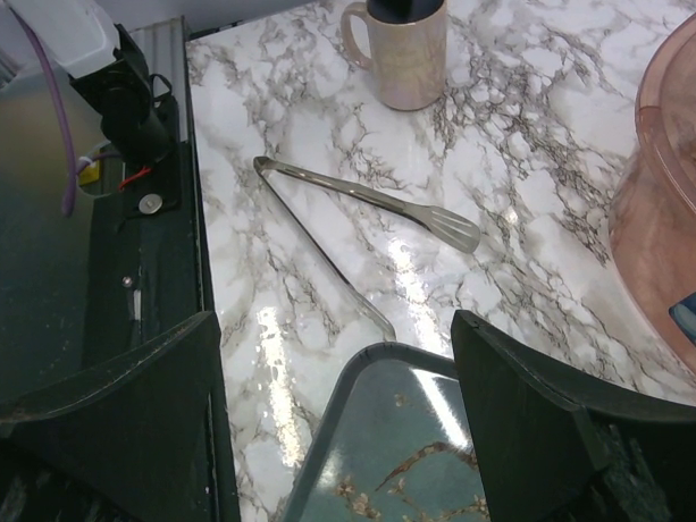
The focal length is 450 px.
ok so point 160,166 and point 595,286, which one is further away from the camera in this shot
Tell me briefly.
Between point 595,286 and point 160,166, the one that lies farther from the camera is point 160,166.
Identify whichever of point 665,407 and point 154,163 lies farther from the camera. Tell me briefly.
Of the two, point 665,407 and point 154,163, the farther is point 154,163.
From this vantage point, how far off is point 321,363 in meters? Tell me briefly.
The distance from the camera to point 321,363 is 0.414 m.
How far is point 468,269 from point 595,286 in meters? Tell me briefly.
As the crow flies, point 468,269 to point 595,286 is 0.116 m.
